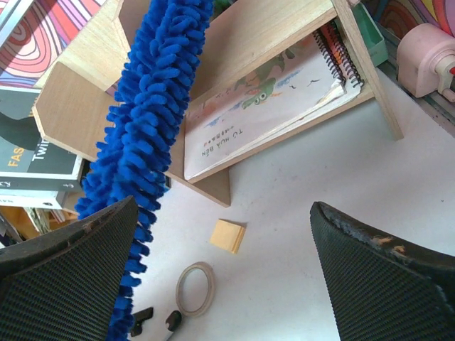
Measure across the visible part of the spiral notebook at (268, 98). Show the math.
Physical span ≈ 29.7 cm
Edges: (185, 142), (349, 57)
Apparent span = √((349 - 185)² + (142 - 57)²) = 185 px
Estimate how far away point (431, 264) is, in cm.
6.7
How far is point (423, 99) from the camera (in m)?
0.438
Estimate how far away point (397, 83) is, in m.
0.469
